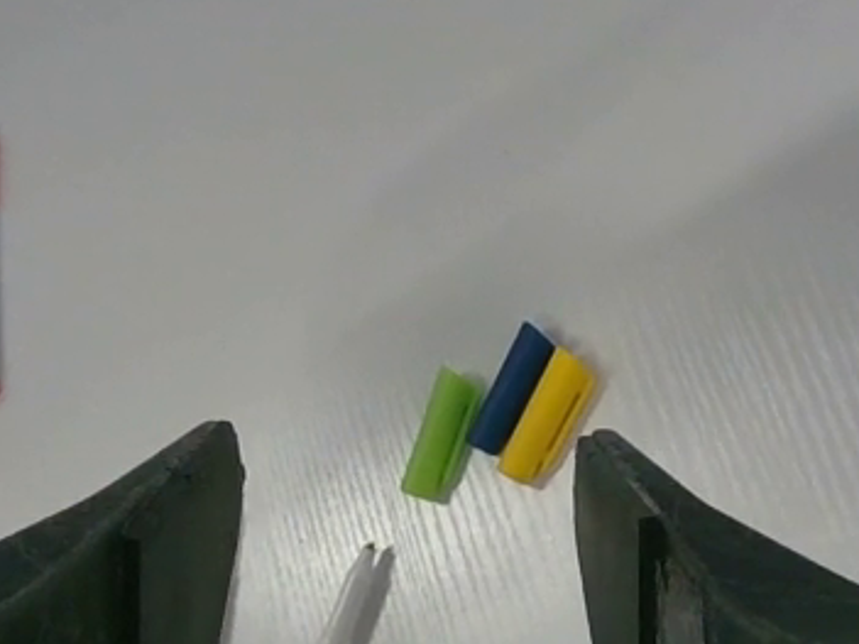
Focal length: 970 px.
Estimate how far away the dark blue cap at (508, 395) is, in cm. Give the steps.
Physical size ≈ 3.9 cm
Edge pixels: (482, 448), (539, 334)
Size in pixels = sqrt((539 - 482)^2 + (448 - 334)^2) = 127 px
Depth = focal length * physical size / size in pixels = 970 * 3.9 / 127 = 29.8 cm
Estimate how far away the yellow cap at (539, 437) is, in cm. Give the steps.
Physical size ≈ 4.0 cm
Edge pixels: (517, 481), (579, 361)
Size in pixels = sqrt((579 - 517)^2 + (481 - 361)^2) = 135 px
Depth = focal length * physical size / size in pixels = 970 * 4.0 / 135 = 28.7 cm
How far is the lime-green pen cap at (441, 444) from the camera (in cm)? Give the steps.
Physical size ≈ 4.0 cm
Edge pixels: (424, 497), (464, 376)
Size in pixels = sqrt((464 - 424)^2 + (497 - 376)^2) = 127 px
Depth = focal length * physical size / size in pixels = 970 * 4.0 / 127 = 30.6 cm
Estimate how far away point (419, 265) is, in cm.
33.2
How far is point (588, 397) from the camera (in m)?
0.289
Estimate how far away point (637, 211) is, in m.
0.300
